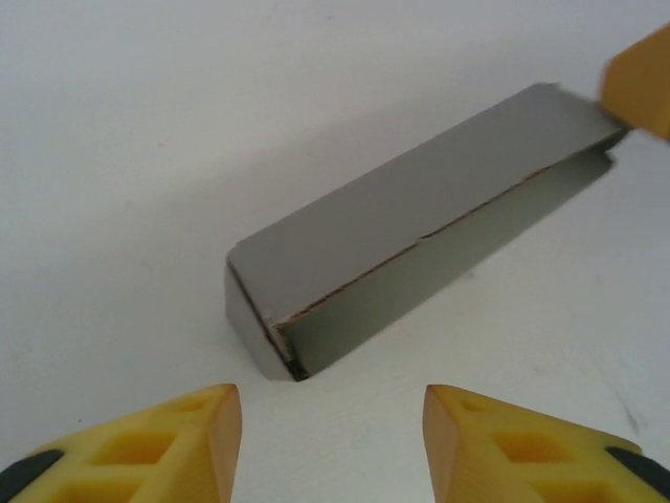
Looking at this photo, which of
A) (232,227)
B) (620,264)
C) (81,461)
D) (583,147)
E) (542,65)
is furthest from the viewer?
(542,65)

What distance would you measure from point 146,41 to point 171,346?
0.191 meters

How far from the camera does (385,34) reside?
0.294 m

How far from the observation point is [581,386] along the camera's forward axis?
0.231 metres

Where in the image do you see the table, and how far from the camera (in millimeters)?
[157,126], 239 millimeters

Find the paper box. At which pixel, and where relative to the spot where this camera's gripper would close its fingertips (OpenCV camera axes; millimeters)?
(398, 237), offset (15, -38, 13)

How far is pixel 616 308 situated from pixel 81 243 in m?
0.310

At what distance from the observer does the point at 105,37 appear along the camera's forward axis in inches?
9.93

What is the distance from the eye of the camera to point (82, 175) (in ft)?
0.725

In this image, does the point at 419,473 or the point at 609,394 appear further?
the point at 609,394

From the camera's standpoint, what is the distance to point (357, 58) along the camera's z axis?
11.08 inches

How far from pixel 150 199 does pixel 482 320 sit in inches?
7.76

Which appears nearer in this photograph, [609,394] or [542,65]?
[609,394]

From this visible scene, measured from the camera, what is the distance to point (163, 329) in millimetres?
203

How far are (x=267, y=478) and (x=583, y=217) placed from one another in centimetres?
24.9

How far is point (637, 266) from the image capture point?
265 mm

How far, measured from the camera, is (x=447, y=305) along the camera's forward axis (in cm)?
23.3

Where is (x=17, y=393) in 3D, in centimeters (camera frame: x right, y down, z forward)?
(-14.1, 6.4, 18.3)

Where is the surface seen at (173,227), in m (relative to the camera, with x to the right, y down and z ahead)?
(-0.085, -0.013, 0.221)
